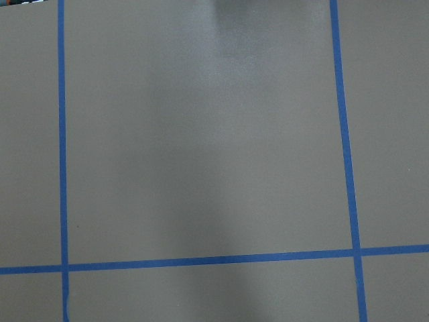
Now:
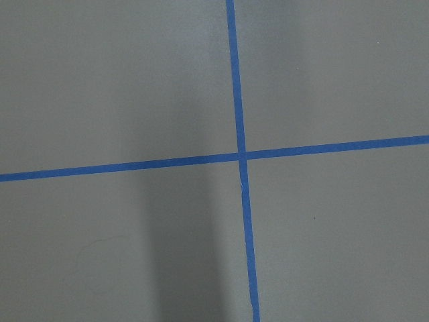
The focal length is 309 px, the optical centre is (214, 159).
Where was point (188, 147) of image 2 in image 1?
[302, 242]
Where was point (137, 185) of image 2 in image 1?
[252, 277]
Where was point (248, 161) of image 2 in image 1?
[362, 257]
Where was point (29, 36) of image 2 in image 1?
[143, 126]
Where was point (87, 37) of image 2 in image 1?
[201, 130]
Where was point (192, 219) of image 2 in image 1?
[306, 312]
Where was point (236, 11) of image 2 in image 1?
[348, 113]
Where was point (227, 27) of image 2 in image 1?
[339, 127]
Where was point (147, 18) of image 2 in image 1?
[261, 115]
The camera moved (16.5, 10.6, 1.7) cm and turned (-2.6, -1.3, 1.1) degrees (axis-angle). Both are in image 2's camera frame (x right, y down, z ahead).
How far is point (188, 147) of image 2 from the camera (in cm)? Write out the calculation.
Same point in image 1: (302, 242)
Lens distortion: small
With the camera's turn undone = (302, 242) rotated by (2.6, 1.3, -1.1) degrees = (310, 226)
Shift in x = 310 - 188 = 122 px
Pixels from centre = 310 - 214 = 96 px
Depth = (focal length * move right - pixels from centre * move ahead) / shift = (309 * 16.5 - 96 * 1.7) / 122 = (5098.5 - 163.2) / 122 = 4935.3 / 122 = 40.5 cm
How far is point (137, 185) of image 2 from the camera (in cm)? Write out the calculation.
Same point in image 1: (252, 277)
Lens distortion: small
With the camera's turn undone = (252, 277) rotated by (2.6, 1.3, -1.1) degrees = (261, 261)
Shift in x = 261 - 137 = 124 px
Pixels from centre = 261 - 214 = 47 px
Depth = (focal length * move right - pixels from centre * move ahead) / shift = (309 * 16.5 - 47 * 1.7) / 124 = (5098.5 - 79.9) / 124 = 5018.6 / 124 = 40.5 cm
